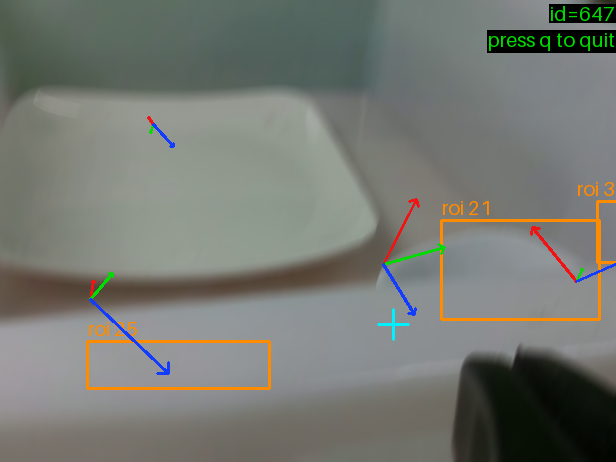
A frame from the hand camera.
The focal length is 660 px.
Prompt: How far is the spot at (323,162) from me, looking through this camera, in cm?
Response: 51.3 centimeters

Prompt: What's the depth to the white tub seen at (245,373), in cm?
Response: 13.2 centimeters

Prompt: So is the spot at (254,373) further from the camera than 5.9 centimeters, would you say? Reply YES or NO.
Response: YES

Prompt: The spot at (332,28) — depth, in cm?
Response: 59.7 centimeters

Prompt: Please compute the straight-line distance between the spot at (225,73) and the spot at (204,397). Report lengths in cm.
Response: 49.8 centimeters

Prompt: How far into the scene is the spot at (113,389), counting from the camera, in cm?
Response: 12.6 centimeters

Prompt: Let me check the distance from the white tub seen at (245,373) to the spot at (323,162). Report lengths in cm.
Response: 39.0 centimeters

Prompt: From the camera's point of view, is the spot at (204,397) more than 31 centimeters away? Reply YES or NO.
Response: NO

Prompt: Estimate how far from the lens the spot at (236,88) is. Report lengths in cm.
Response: 60.1 centimeters

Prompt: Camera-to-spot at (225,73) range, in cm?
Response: 59.2 centimeters

